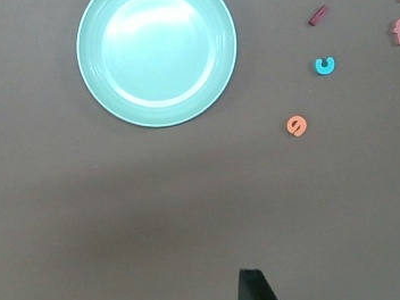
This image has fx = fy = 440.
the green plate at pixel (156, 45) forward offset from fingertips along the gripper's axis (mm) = 408
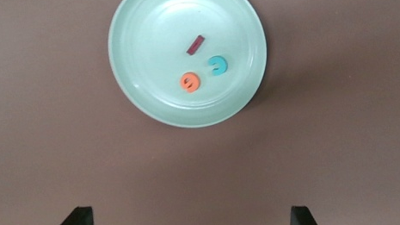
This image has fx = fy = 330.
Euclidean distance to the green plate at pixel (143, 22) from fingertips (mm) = 306
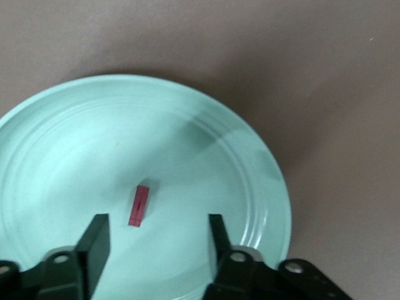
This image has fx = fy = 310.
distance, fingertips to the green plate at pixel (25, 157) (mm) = 91
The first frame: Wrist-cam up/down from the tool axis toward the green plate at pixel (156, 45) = up
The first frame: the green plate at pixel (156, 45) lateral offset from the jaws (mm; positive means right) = 33
